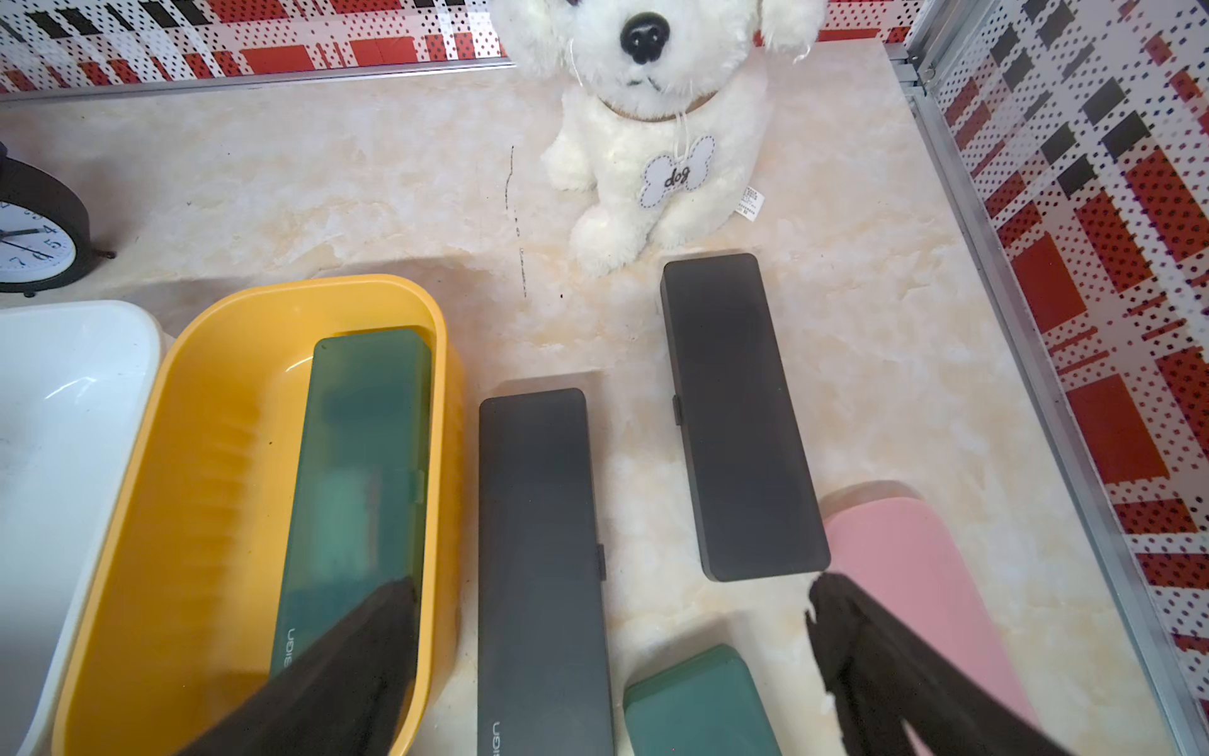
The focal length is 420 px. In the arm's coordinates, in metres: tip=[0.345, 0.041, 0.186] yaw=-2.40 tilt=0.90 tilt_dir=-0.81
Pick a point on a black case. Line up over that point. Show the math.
Black case: pixel (762, 537)
Going straight down, the gripper lands at: (619, 596)
Offset right in the image: about 0.081 m
Offset up in the image: about 0.029 m
Image right, in the arm's axes = (cos(yaw), sin(yaw)) = (cos(-2.40), sin(-2.40)) = (-0.737, -0.675)
Image up, in the arm's axes = (-sin(yaw), cos(yaw)) = (0.675, -0.737)
Move = offset right * image right + offset up * image up = 0.081 * (-0.737, -0.675) + 0.029 * (0.675, -0.737) = (-0.040, -0.076) m
Goal = tip + move = (0.345, 0.041) + (-0.040, -0.076) = (0.305, -0.035) m
Distance to move = sqrt((-0.040)^2 + (-0.076)^2) = 0.086 m
Lined up before moving (within 0.02 m)? 0.086 >= 0.02, so no
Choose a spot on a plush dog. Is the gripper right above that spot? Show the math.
Plush dog: pixel (665, 98)
Going straight down, the gripper lands at: (619, 596)
Offset right in the image: about 0.025 m
Offset up in the image: about 0.199 m
Image right, in the arm's axes = (cos(yaw), sin(yaw)) = (cos(-2.40), sin(-2.40)) = (-0.737, -0.675)
Image up, in the arm's axes = (-sin(yaw), cos(yaw)) = (0.675, -0.737)
Move = offset right * image right + offset up * image up = 0.025 * (-0.737, -0.675) + 0.199 * (0.675, -0.737) = (0.116, -0.164) m
Goal = tip + move = (0.345, 0.041) + (0.116, -0.164) = (0.461, -0.123) m
Distance to move = sqrt(0.116^2 + (-0.164)^2) = 0.201 m
Lined up (within 0.02 m)? 0.201 >= 0.02, so no
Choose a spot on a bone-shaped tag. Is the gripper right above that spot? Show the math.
Bone-shaped tag: pixel (669, 177)
Going straight down, the gripper lands at: (619, 596)
Offset right in the image: about 0.032 m
Offset up in the image: about 0.213 m
Image right, in the arm's axes = (cos(yaw), sin(yaw)) = (cos(-2.40), sin(-2.40)) = (-0.737, -0.675)
Image up, in the arm's axes = (-sin(yaw), cos(yaw)) = (0.675, -0.737)
Move = offset right * image right + offset up * image up = 0.032 * (-0.737, -0.675) + 0.213 * (0.675, -0.737) = (0.120, -0.179) m
Goal = tip + move = (0.345, 0.041) + (0.120, -0.179) = (0.465, -0.138) m
Distance to move = sqrt(0.120^2 + (-0.179)^2) = 0.216 m
Lined up (within 0.02 m)? 0.216 >= 0.02, so no
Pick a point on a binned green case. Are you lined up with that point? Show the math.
Binned green case: pixel (354, 547)
Going straight down, the gripper lands at: (619, 596)
Offset right in the image: about -0.151 m
Offset up in the image: about 0.023 m
Image right, in the arm's axes = (cos(yaw), sin(yaw)) = (cos(-2.40), sin(-2.40)) = (-0.737, -0.675)
Image up, in the arm's axes = (-sin(yaw), cos(yaw)) = (0.675, -0.737)
Move = offset right * image right + offset up * image up = -0.151 * (-0.737, -0.675) + 0.023 * (0.675, -0.737) = (0.127, 0.085) m
Goal = tip + move = (0.345, 0.041) + (0.127, 0.085) = (0.472, 0.126) m
Distance to move = sqrt(0.127^2 + 0.085^2) = 0.153 m
Lined up (within 0.02 m)? 0.153 >= 0.02, so no
